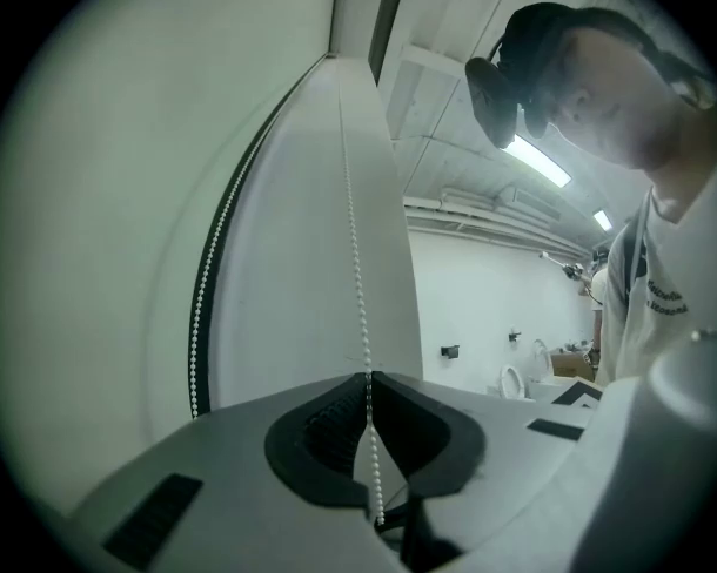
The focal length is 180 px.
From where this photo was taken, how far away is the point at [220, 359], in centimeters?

15.3 cm

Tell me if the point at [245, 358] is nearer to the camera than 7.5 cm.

no

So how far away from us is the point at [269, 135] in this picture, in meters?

0.247 m

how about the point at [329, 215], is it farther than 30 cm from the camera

no

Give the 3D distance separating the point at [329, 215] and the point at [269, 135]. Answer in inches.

9.1 in

